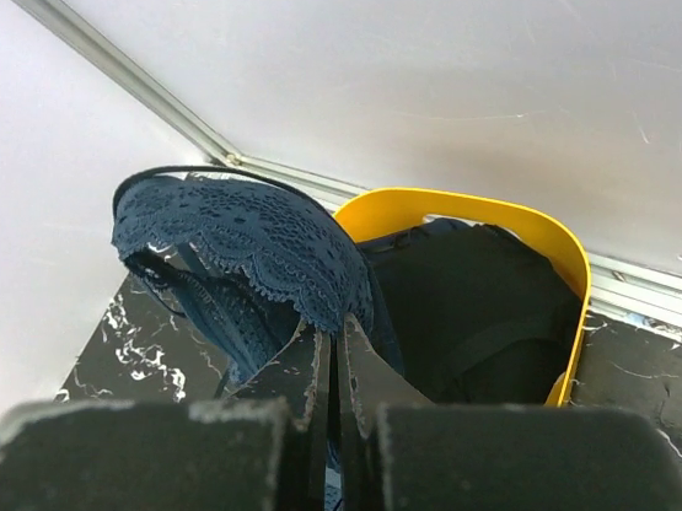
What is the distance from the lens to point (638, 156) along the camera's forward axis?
28.9 centimetres

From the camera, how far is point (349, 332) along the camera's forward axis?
11.9cm

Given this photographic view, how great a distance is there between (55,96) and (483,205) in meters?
0.526

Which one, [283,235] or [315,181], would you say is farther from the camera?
[315,181]

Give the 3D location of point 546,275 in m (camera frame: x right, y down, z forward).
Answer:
(0.140, 0.014, 0.328)

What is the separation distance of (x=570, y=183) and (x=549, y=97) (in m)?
0.095

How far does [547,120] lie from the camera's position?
11.90 inches

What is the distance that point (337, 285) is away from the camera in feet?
0.448

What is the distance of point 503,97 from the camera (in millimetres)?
303

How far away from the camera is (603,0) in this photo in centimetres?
20.9

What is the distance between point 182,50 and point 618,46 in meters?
0.402

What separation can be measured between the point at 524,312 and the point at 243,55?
317 mm

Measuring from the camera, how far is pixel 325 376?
91mm

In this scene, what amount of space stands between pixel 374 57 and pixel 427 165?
0.137 m

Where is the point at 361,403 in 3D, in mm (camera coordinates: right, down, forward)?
(3, 24, 77)

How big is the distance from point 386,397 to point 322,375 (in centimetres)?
1.6

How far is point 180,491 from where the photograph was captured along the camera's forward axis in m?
0.030

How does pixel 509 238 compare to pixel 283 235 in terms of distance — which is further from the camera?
pixel 509 238

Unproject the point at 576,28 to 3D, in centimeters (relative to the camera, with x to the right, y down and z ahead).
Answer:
(11.3, -10.8, 22.9)

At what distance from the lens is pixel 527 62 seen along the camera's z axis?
26.4 centimetres

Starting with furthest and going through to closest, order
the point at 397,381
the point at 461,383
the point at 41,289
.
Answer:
the point at 41,289
the point at 461,383
the point at 397,381

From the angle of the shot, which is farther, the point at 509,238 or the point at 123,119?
the point at 123,119

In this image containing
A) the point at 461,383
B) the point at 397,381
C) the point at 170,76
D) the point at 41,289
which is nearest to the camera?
the point at 397,381
